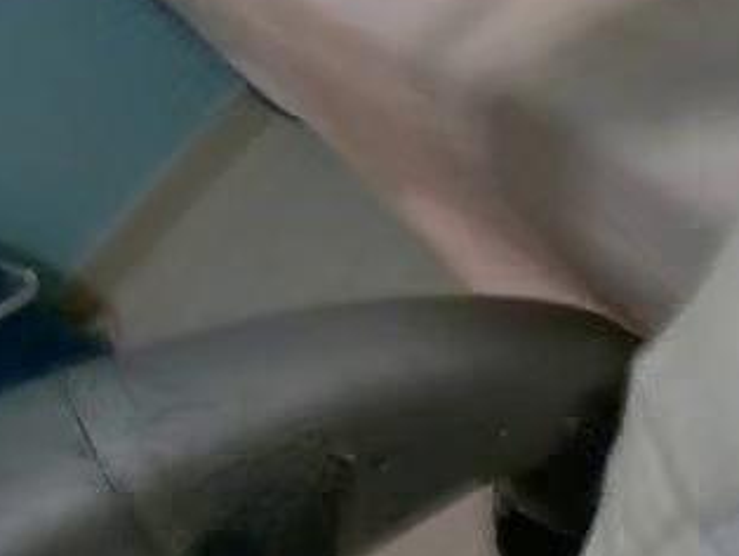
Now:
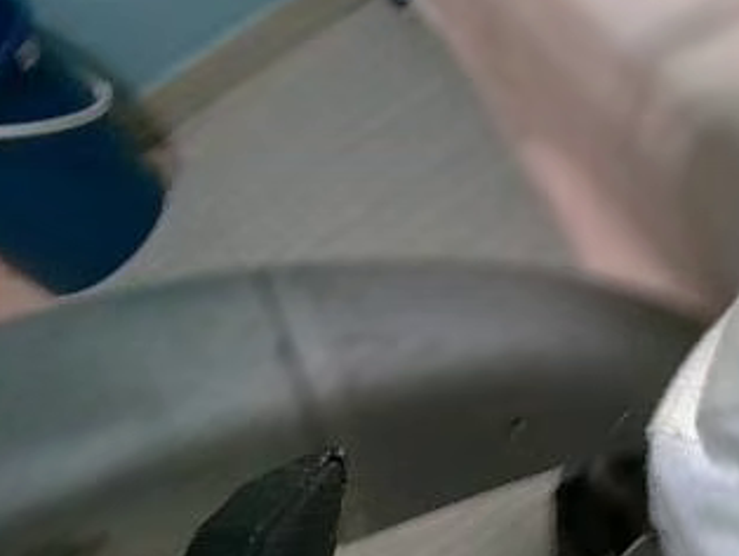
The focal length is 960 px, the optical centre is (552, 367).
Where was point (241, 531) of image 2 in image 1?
on the gripper
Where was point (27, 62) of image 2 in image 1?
out of view
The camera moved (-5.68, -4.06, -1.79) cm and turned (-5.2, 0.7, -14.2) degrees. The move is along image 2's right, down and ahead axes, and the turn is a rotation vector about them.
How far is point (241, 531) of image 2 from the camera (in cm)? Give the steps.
In image 1: it moves with the camera, so can't triangulate
Depth ≈ 8.9 cm
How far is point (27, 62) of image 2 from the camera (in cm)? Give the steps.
In image 1: out of view, so can't triangulate
Depth ≈ 116.3 cm
